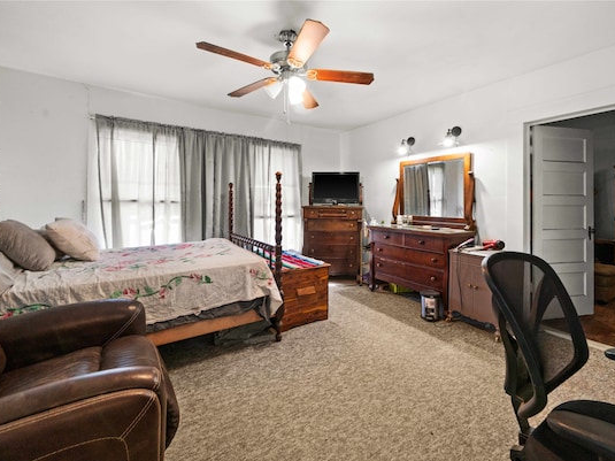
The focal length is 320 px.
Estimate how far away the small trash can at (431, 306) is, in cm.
327.3
